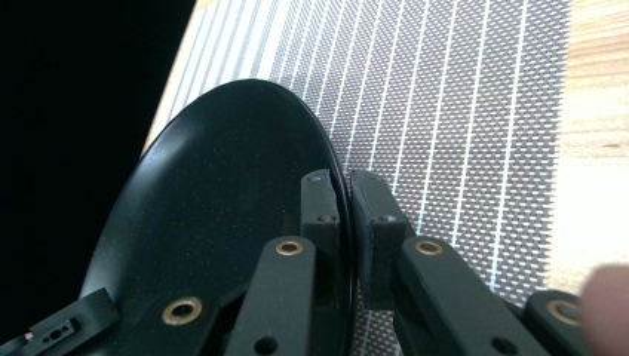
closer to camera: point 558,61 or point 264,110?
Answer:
point 558,61
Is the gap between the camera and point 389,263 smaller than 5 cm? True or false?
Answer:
false
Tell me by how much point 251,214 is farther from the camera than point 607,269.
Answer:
8.9 cm
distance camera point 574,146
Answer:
9.4 cm
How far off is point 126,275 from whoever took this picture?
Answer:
21.3 cm
